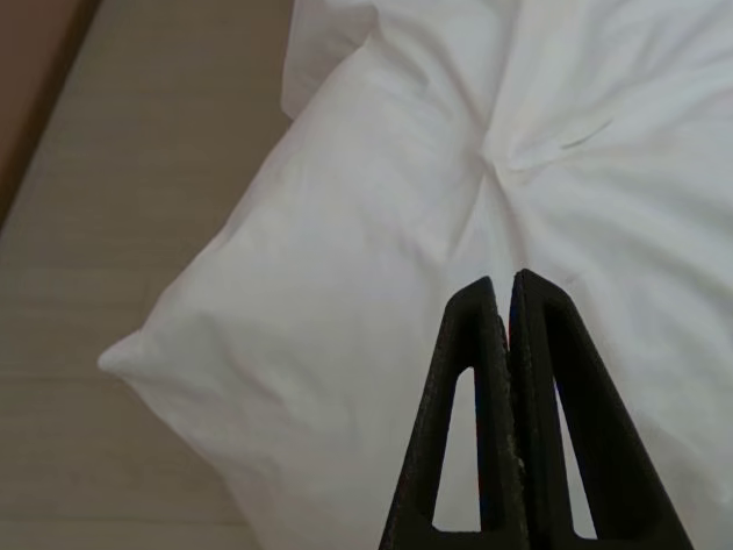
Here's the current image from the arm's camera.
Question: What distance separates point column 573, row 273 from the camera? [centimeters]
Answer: 39.3 centimeters

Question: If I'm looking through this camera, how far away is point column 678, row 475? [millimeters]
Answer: 393 millimeters

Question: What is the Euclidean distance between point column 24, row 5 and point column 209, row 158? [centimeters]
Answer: 41.7 centimeters

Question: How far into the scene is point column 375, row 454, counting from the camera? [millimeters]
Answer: 447 millimeters

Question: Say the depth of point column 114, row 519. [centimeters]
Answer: 97.3 centimeters

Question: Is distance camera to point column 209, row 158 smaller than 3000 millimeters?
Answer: yes

